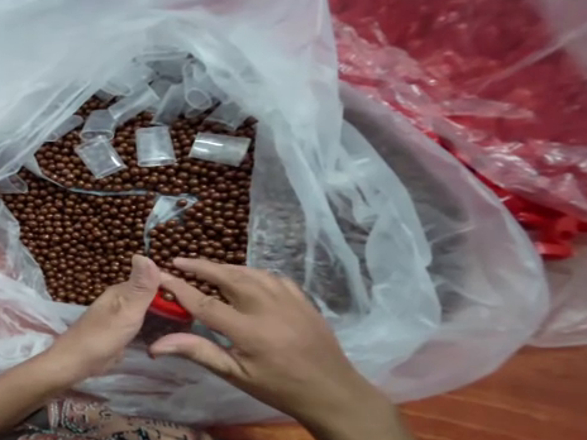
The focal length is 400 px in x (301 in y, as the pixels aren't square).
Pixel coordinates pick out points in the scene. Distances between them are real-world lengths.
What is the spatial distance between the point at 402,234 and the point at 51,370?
0.969ft

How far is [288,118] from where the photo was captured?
404mm

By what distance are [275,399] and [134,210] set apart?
26.7 centimetres

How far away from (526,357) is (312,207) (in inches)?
11.68

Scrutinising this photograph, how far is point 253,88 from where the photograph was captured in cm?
43.7

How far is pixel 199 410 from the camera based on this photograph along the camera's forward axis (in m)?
0.358

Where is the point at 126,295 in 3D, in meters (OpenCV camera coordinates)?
(-0.092, 0.063, 0.249)

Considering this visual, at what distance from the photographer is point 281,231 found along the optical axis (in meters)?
0.428

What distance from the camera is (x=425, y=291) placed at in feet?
1.286

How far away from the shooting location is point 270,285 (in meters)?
0.293

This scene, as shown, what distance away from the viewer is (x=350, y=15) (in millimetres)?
666

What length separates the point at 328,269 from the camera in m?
0.398

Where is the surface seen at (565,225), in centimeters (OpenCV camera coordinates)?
(23.2, 1.4, 61.5)

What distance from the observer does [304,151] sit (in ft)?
1.321

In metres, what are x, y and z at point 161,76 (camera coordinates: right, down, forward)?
(-0.131, -0.218, 0.475)

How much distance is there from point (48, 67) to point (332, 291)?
1.120 ft
